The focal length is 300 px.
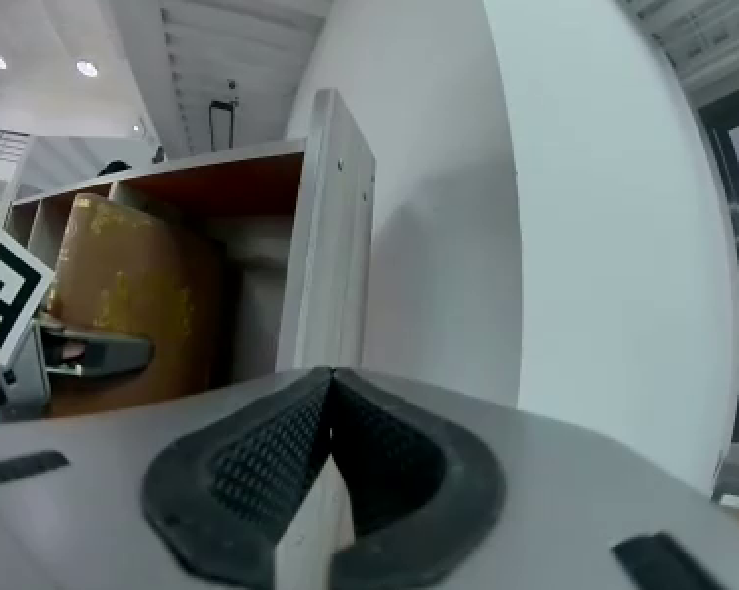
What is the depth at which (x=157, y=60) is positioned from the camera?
4.797ft

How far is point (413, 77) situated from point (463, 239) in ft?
0.845

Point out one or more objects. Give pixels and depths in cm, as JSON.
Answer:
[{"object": "book", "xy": [133, 293], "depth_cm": 21.5}]

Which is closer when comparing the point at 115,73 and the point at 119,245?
the point at 119,245

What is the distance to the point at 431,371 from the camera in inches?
10.52

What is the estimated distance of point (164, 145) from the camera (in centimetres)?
268.6

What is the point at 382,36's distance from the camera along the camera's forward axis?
1.461 feet

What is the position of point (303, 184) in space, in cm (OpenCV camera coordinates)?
(-4.2, -6.9, 17.5)

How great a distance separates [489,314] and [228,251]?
12.00 inches

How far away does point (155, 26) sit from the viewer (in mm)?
1164

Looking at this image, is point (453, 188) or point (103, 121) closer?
point (453, 188)

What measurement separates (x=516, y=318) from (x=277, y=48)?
2346 millimetres

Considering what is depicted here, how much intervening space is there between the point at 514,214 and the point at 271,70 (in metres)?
2.467

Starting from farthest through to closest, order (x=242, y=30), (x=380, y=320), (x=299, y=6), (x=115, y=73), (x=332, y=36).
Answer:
(x=115, y=73)
(x=242, y=30)
(x=299, y=6)
(x=332, y=36)
(x=380, y=320)

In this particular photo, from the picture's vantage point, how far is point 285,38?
1.491m

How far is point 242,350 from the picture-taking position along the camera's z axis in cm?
33.9

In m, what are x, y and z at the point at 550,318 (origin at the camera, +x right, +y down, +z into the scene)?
(0.130, 0.021, 0.204)

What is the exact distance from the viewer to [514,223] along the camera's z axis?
198mm
